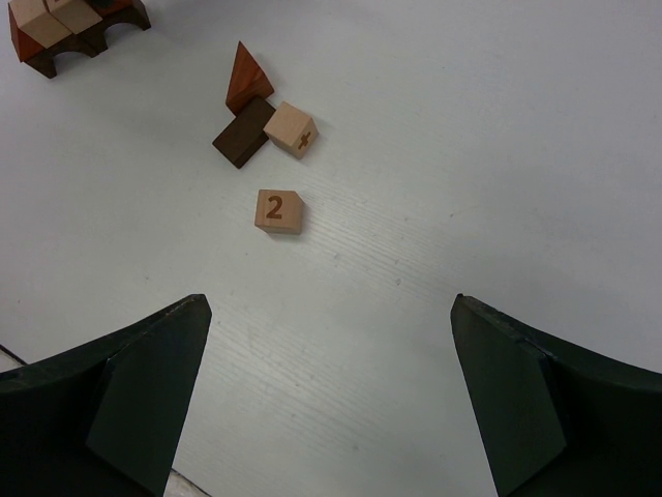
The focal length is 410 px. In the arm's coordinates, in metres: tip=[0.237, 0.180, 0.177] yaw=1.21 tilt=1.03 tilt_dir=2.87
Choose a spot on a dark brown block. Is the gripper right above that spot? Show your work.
Dark brown block: at (242, 139)
Where the gripper would land: (365, 310)
Error right in the picture ≈ -0.099 m
Error up in the picture ≈ 0.144 m
Picture right, in the arm's axes = (cos(yaw), sin(yaw)) = (cos(1.21), sin(1.21)) = (0.353, 0.936)
Picture up, in the arm's axes = (-sin(yaw), cos(yaw)) = (-0.936, 0.353)
Move = error right * picture right + error up * picture up = -0.099 * (0.353, 0.936) + 0.144 * (-0.936, 0.353) = (-0.170, -0.042) m
Goal = tip + move = (0.237, 0.180) + (-0.170, -0.042) = (0.067, 0.138) m
Length of the move = sqrt((-0.170)^2 + (-0.042)^2) = 0.175 m
Lined up (within 0.02 m)? 0.175 >= 0.02, so no
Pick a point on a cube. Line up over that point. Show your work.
Cube: at (291, 128)
Where the gripper would land: (365, 310)
Error right in the picture ≈ -0.054 m
Error up in the picture ≈ 0.142 m
Picture right, in the arm's axes = (cos(yaw), sin(yaw)) = (cos(1.21), sin(1.21)) = (0.353, 0.936)
Picture up, in the arm's axes = (-sin(yaw), cos(yaw)) = (-0.936, 0.353)
Move = error right * picture right + error up * picture up = -0.054 * (0.353, 0.936) + 0.142 * (-0.936, 0.353) = (-0.152, 0.000) m
Goal = tip + move = (0.237, 0.180) + (-0.152, 0.000) = (0.085, 0.180) m
Length of the move = sqrt((-0.152)^2 + 0.000^2) = 0.152 m
Lined up before the move (within 0.02 m)? 0.152 >= 0.02, so no
